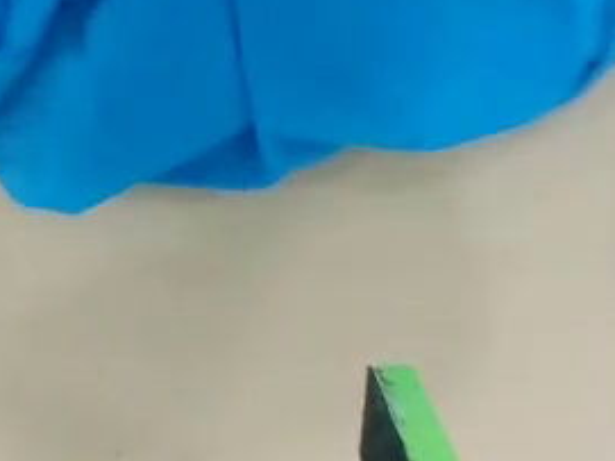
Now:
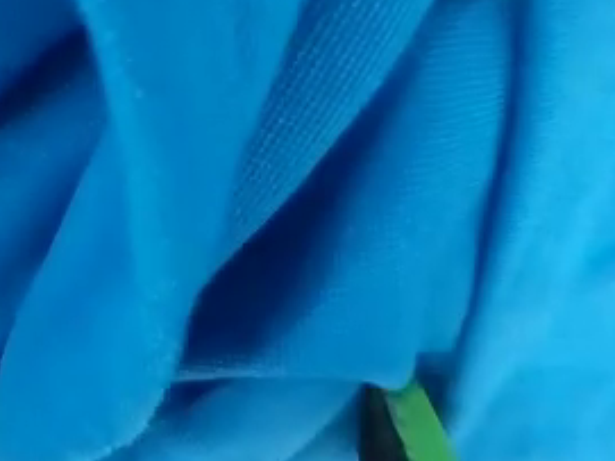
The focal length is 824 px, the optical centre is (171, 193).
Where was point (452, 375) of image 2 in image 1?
[231, 13]
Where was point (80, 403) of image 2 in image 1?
out of view
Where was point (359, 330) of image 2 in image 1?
out of view
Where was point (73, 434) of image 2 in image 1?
out of view
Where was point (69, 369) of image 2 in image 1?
out of view
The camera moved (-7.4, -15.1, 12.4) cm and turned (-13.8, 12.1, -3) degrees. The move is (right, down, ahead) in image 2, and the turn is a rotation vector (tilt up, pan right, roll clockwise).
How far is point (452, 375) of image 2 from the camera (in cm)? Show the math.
Match in image 1: (231, 13)
Lens distortion: too large to triangulate
Estimated depth: about 12.3 cm
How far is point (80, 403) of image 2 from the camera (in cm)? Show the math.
Match in image 1: out of view, so can't triangulate
Estimated depth: about 8.9 cm
